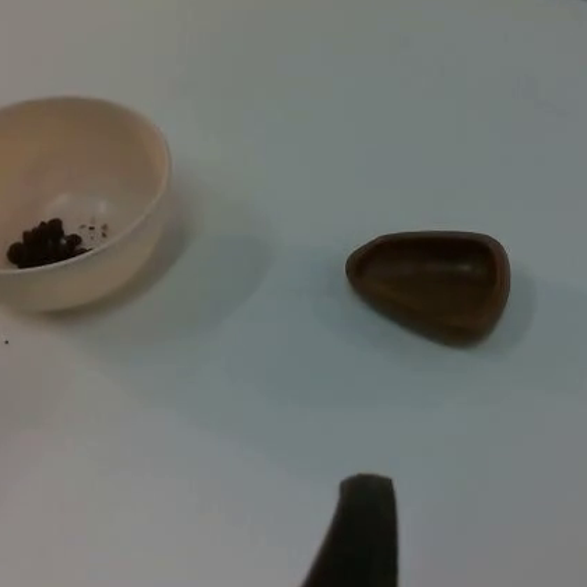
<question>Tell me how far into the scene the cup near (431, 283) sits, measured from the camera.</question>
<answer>In this image, the depth of the cup near (431, 283) is roughly 0.50 m.</answer>
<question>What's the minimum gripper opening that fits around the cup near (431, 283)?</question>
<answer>To grasp the cup near (431, 283), the gripper must open about 0.09 m.</answer>
